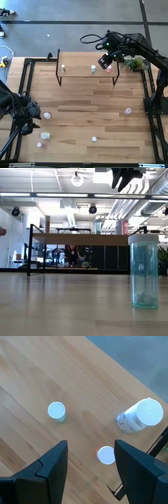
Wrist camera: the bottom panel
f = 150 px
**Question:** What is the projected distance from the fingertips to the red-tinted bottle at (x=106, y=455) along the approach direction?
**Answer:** 9.3 centimeters along the approach axis.

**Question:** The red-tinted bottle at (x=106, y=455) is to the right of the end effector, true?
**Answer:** yes

